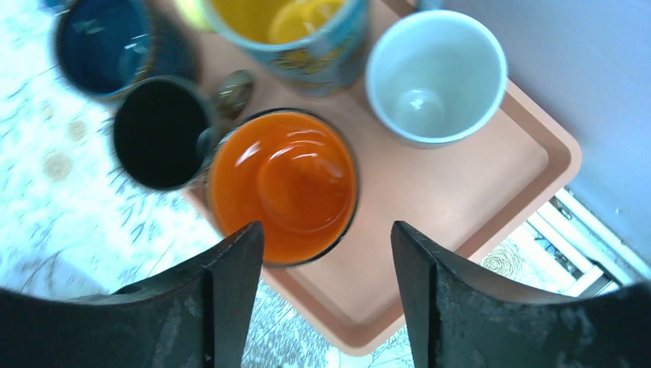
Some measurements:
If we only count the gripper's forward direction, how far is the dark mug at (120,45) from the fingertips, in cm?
about 17.6 centimetres
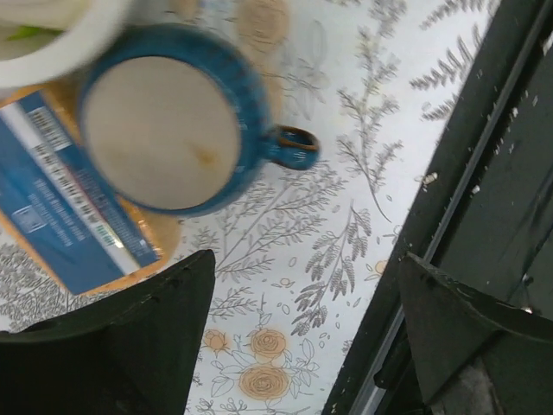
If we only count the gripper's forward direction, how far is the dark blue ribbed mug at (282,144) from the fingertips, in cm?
about 5.5 centimetres
